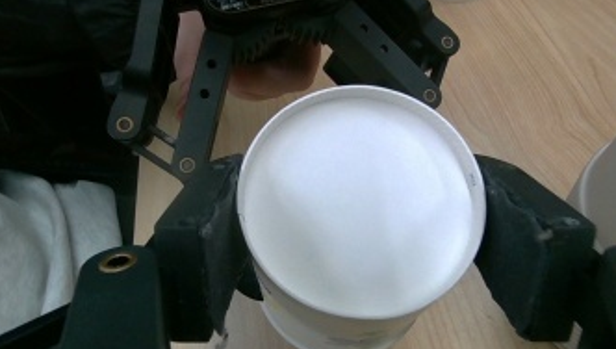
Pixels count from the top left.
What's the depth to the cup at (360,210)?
86 millimeters

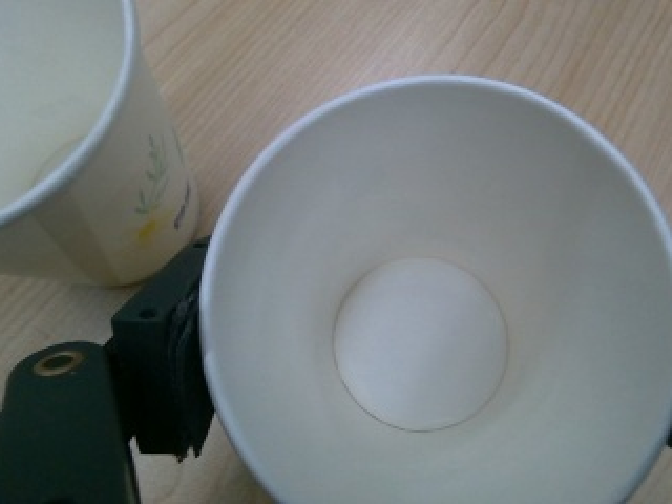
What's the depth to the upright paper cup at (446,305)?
127 millimeters

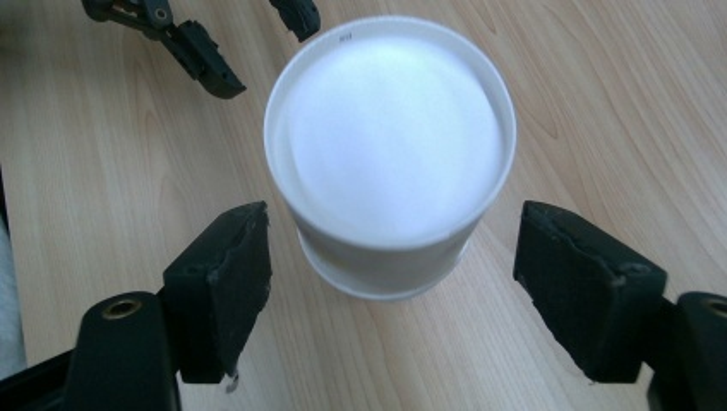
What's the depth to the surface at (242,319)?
78 millimeters

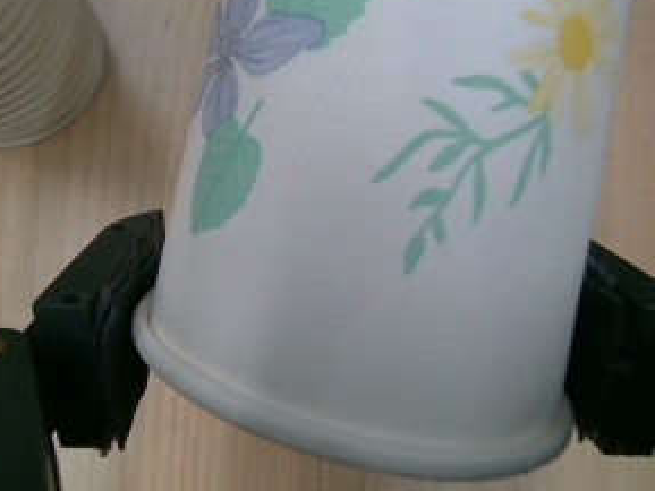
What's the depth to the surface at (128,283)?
73 millimeters

